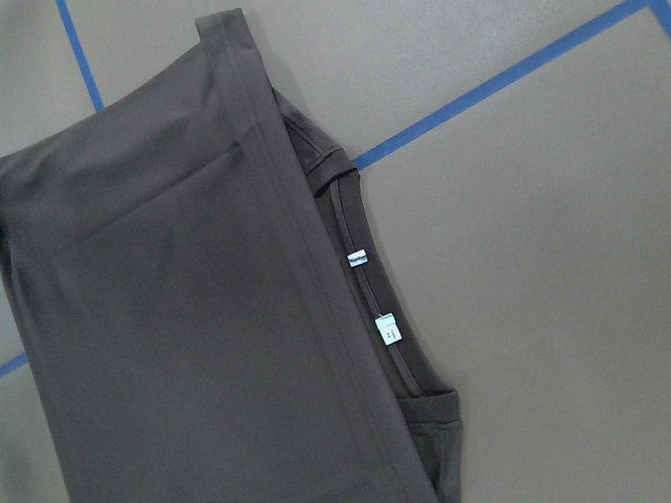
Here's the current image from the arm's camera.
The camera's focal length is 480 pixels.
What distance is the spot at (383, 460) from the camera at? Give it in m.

about 0.328 metres

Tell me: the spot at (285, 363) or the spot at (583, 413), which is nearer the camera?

the spot at (583, 413)

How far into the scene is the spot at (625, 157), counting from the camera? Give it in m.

about 0.293 metres

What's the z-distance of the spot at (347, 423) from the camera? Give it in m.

about 0.338 metres

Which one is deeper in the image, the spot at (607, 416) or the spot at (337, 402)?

the spot at (337, 402)

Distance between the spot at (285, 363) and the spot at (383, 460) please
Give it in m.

about 0.096 metres

